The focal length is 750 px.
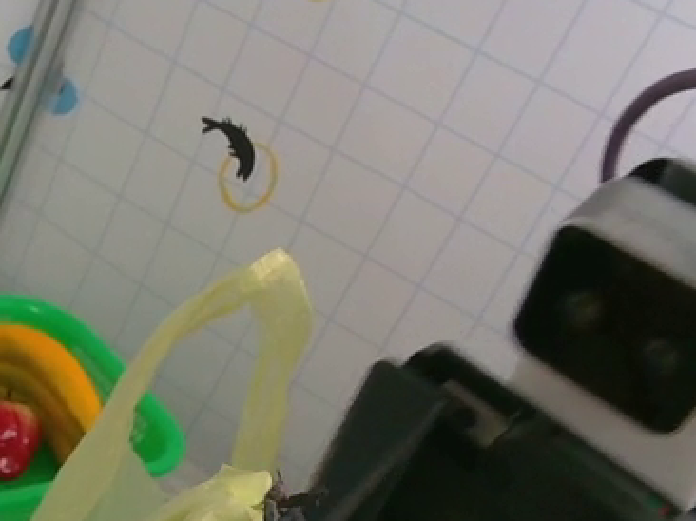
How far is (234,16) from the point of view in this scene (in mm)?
804

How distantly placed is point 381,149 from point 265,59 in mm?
159

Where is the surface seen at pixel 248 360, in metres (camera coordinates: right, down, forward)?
(-0.116, 0.116, 0.856)

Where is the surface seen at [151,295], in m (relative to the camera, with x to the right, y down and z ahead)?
(-0.236, 0.042, 0.874)

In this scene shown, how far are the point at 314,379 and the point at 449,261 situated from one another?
200mm

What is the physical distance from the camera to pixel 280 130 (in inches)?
31.95

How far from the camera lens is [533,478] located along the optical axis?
0.594ft

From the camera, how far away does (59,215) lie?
0.887 metres

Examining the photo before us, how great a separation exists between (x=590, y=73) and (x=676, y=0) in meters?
0.090

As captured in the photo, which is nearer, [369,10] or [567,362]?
[567,362]

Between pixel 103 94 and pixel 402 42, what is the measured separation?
0.349 meters

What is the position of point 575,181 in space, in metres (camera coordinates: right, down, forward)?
(0.217, -0.076, 0.758)

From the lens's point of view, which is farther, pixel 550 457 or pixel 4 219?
pixel 4 219

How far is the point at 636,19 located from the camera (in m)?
0.725

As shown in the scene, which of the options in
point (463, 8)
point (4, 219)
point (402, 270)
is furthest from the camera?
point (4, 219)

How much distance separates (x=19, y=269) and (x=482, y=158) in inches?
22.83

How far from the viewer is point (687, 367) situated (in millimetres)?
156

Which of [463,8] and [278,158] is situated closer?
[463,8]

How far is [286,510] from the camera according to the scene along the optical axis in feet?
0.280

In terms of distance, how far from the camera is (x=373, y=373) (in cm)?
18.9

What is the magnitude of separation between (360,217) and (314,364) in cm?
17.3

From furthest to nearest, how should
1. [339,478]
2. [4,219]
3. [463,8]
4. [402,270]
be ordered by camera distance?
[4,219], [402,270], [463,8], [339,478]

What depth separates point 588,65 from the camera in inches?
29.13
